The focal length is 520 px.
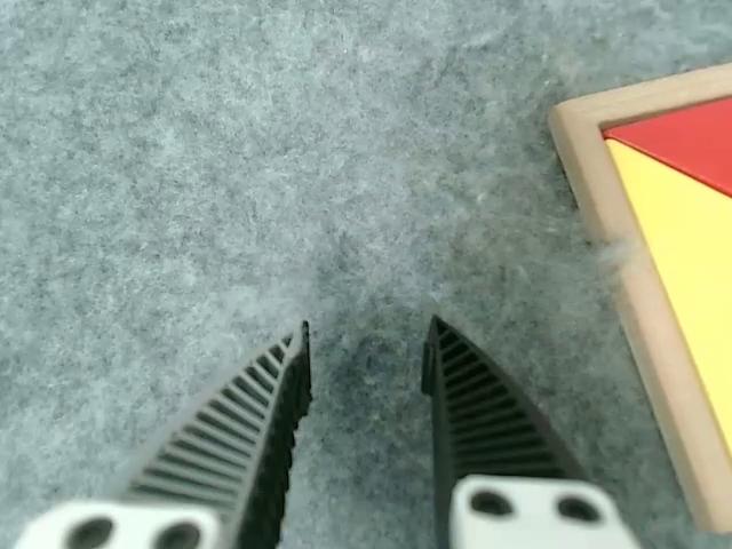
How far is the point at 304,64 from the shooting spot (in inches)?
7.09

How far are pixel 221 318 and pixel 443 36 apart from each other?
0.120 m

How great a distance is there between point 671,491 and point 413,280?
3.77 inches

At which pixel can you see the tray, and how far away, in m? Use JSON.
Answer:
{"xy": [595, 172], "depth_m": 0.152}

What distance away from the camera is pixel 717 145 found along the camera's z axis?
145 mm

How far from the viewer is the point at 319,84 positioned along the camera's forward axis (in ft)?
0.585

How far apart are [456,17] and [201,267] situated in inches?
4.73

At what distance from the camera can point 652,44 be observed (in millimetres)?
169

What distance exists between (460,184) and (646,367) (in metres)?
0.075

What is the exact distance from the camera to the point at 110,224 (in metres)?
0.175

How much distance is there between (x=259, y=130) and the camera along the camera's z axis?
0.581 ft

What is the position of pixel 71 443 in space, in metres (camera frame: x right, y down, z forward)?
(-0.089, 0.055, 0.165)

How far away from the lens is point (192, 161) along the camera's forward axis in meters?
0.176

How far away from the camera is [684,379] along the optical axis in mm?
137

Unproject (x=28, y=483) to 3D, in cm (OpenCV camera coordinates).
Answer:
(-10.2, 6.8, 16.4)
